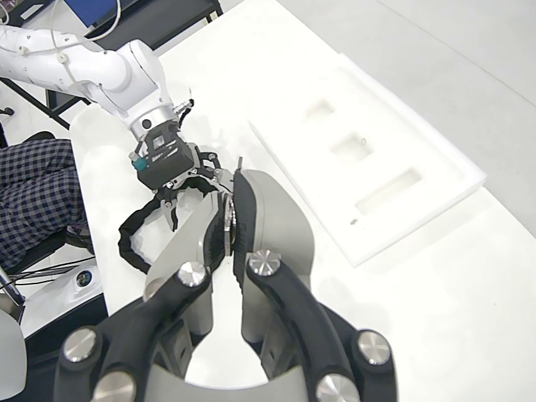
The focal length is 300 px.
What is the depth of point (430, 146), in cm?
39.9
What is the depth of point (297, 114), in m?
0.500
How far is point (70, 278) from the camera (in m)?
0.866
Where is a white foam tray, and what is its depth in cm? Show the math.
Location: (368, 163)
Edges: (302, 196), (415, 113)
Size in pixels = √((415 − 302)² + (196 − 113)²) = 140 px
Physical size ≈ 20.8 cm
Depth = focal length × physical size / size in pixels = 300 × 20.8 / 140 = 44.6 cm
